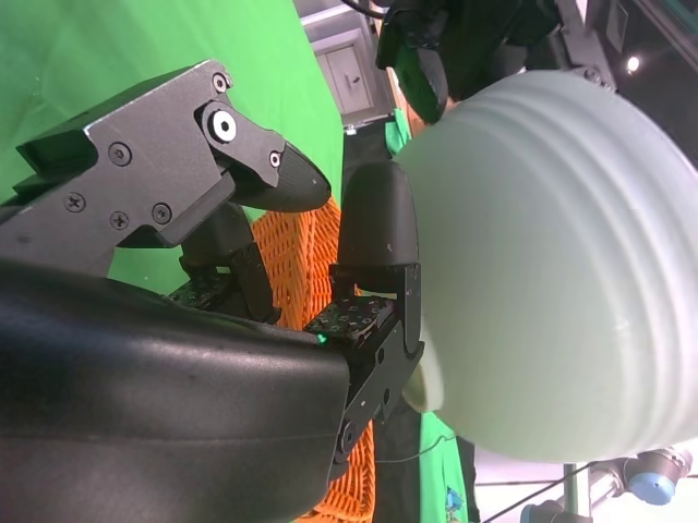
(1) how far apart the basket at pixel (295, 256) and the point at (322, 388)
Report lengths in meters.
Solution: about 0.234 meters
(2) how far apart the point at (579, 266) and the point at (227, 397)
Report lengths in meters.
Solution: about 0.123 meters
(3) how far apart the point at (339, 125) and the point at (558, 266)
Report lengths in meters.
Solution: about 0.797 meters
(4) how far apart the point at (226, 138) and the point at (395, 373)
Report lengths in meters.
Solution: about 0.094 meters
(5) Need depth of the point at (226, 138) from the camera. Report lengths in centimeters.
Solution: about 10.8 centimeters
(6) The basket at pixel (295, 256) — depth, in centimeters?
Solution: about 32.5 centimeters
